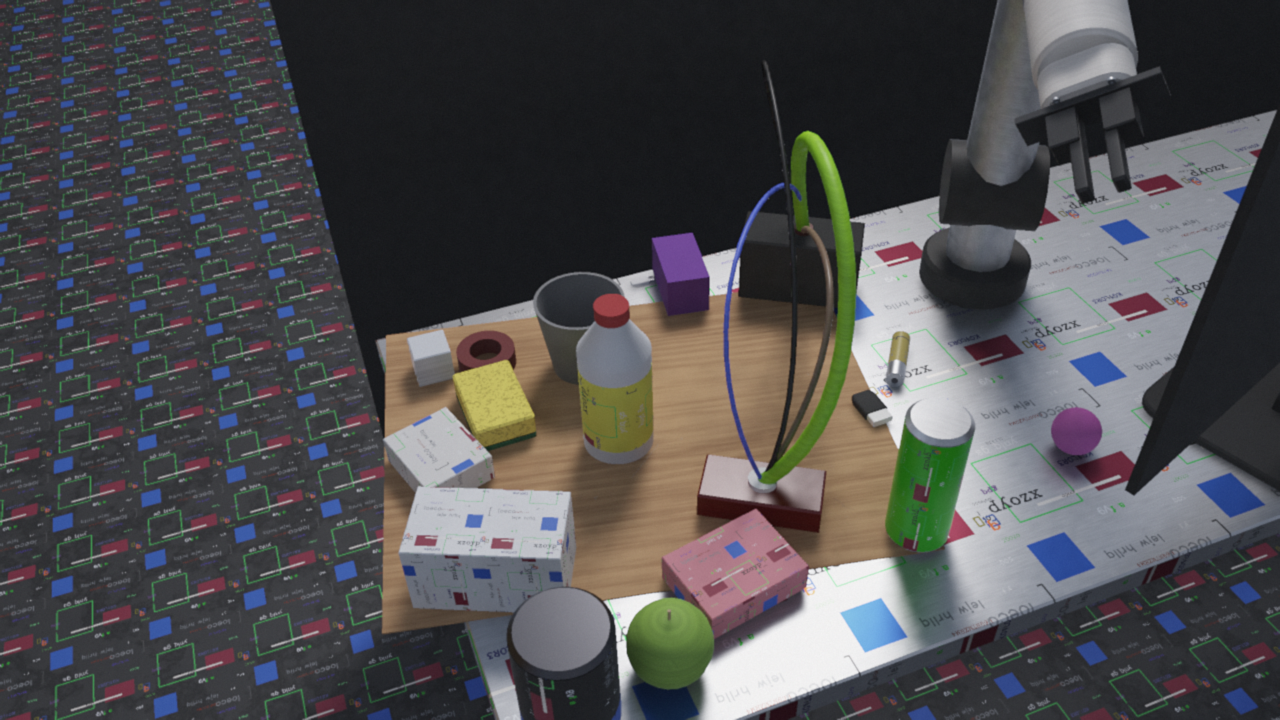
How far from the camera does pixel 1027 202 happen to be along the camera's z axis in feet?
3.503

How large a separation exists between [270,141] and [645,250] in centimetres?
181.0

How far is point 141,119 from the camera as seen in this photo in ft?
10.176

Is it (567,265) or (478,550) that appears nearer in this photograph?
(478,550)

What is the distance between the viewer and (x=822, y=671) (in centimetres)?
83.4

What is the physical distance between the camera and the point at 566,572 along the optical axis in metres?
0.866

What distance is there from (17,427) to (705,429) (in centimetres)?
174.1

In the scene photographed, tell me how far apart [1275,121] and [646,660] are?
529 millimetres

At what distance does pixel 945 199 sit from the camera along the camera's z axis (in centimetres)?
109.5

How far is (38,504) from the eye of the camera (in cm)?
203.1

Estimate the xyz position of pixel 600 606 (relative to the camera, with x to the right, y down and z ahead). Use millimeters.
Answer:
(-27, 168, 751)

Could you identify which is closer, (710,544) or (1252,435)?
(710,544)

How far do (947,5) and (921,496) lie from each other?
0.875 meters

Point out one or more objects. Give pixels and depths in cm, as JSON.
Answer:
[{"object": "box", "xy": [439, 454], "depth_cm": 97.1}]

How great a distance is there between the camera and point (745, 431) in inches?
40.27

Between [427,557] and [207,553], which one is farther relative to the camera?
[207,553]

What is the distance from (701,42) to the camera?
138.1 cm

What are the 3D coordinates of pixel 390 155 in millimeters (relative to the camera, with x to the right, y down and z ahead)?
(-300, -246, 1321)
